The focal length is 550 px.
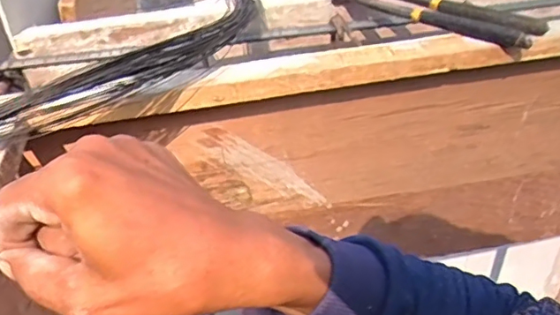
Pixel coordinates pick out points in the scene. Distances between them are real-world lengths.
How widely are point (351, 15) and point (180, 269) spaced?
422 mm

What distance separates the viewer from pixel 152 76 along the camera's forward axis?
416 millimetres

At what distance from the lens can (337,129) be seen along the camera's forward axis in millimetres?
533

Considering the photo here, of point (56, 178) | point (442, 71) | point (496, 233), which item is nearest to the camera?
point (56, 178)

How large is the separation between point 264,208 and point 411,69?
0.211 m

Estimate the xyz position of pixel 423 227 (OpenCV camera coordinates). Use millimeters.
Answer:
(169, 82, 646)

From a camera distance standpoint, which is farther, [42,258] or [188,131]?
[188,131]

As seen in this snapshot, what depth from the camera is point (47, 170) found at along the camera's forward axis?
0.759 ft

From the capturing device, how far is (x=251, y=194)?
56.6 cm

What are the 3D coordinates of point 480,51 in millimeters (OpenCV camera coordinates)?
(180, -95, 487)

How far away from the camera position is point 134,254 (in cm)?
23.3

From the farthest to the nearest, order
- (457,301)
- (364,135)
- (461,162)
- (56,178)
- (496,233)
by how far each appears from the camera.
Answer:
(496,233)
(461,162)
(364,135)
(457,301)
(56,178)

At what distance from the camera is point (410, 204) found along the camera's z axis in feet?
2.036

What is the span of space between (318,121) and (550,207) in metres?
0.346

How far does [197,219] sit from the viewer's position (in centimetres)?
24.7

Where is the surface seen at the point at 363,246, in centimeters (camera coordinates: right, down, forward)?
(4.8, 5.1, 31.7)

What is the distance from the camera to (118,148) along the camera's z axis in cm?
25.6

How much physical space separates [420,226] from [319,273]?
39.7 centimetres

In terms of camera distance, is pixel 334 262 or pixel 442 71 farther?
pixel 442 71

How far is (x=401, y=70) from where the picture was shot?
1.556 feet

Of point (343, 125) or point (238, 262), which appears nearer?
point (238, 262)

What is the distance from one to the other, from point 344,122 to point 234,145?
107 millimetres
